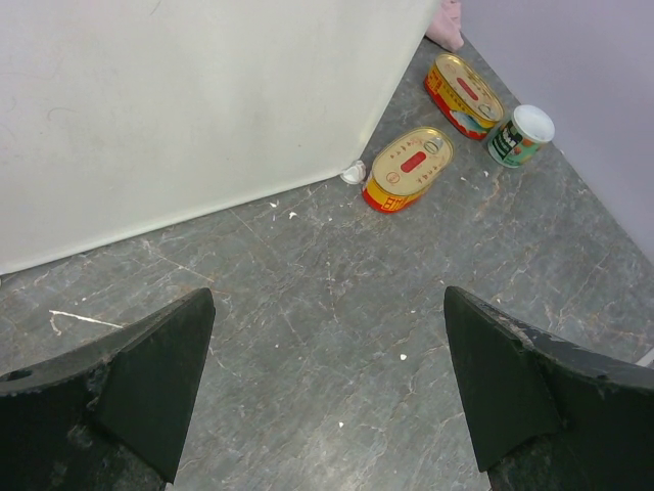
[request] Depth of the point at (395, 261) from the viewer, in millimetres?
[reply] Approximately 483 millimetres
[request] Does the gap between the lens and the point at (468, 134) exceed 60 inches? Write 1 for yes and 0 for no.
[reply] 0
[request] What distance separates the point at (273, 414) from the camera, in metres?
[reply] Approximately 0.368 metres
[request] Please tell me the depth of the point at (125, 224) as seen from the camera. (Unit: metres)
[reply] Approximately 0.378 metres
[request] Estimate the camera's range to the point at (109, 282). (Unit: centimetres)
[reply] Approximately 38.0 centimetres
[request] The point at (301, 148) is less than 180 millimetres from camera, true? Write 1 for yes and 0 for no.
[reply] 0
